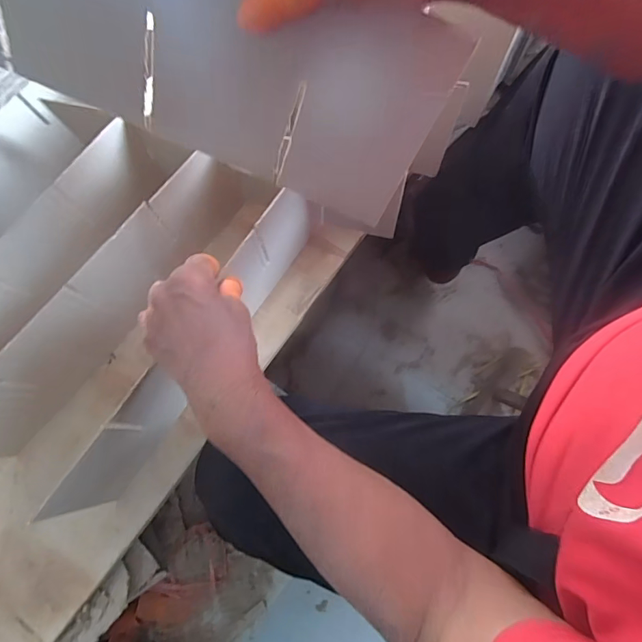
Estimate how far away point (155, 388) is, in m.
0.391
